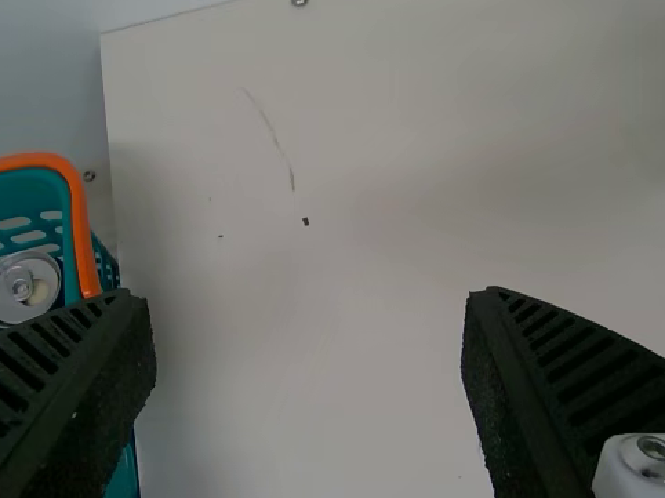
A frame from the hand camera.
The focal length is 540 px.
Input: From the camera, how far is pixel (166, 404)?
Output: 12.6 inches
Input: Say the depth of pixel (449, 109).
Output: 15.2 inches
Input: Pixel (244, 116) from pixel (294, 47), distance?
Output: 2.9 inches
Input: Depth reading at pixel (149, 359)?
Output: 4.6 inches
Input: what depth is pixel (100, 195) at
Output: 19.7 inches
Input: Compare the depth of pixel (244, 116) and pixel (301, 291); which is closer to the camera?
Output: pixel (301, 291)
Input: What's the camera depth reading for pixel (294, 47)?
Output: 16.7 inches
